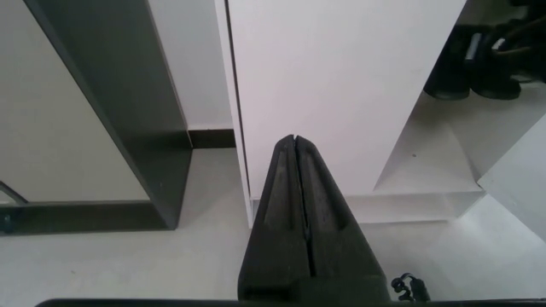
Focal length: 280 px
Camera-wise, pixel (x=302, y=121) or the dark strip at (x=212, y=139), which is closer? Reply in plain English.

Pixel (x=302, y=121), it seems.

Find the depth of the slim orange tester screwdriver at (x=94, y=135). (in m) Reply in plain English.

I can't see the slim orange tester screwdriver here.

